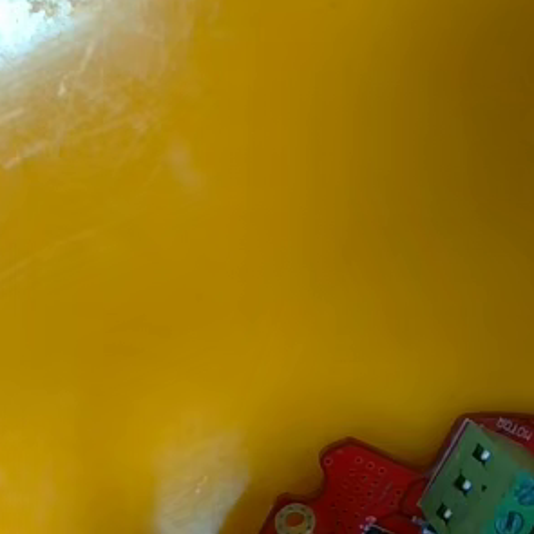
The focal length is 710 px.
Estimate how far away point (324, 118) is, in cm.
9.3
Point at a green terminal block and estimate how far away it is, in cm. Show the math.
Location: (482, 496)
Edges: (436, 468), (529, 530)
Size in pixels = sqrt((529 - 436)^2 + (530 - 468)^2) = 112 px
Actual size ≈ 1.6 cm
Depth = focal length * actual size / size in pixels = 710 * 1.6 / 112 = 10.1 cm
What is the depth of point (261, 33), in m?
0.09
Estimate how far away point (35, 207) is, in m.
0.10
